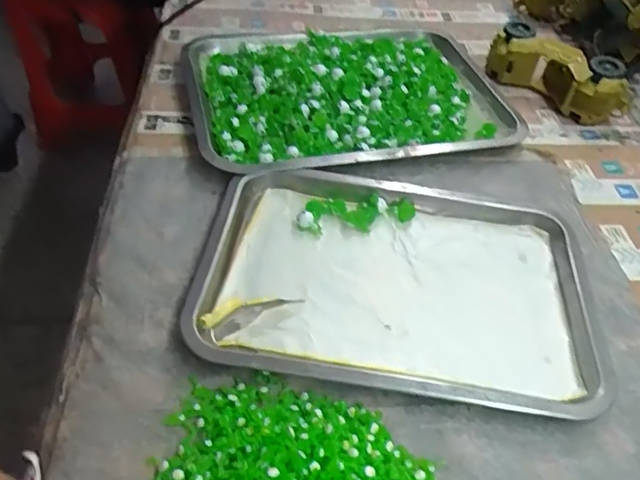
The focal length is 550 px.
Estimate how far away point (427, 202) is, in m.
0.438
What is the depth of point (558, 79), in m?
0.624
